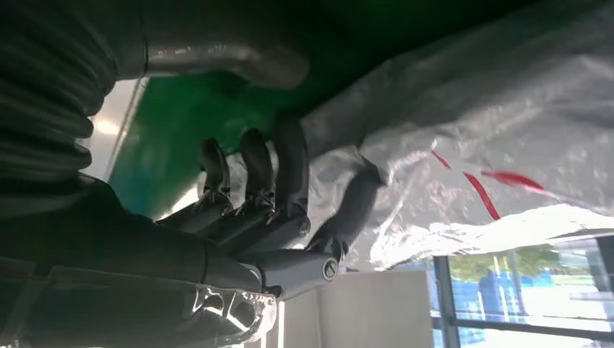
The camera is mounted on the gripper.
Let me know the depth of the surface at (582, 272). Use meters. around 2.00 m
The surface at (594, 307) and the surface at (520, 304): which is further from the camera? the surface at (520, 304)
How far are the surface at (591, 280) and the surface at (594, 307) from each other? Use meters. around 0.16 m
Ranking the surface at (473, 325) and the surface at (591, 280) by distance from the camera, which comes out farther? the surface at (473, 325)
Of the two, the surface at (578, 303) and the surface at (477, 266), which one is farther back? the surface at (477, 266)
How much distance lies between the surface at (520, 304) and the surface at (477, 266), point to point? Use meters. around 0.38 m
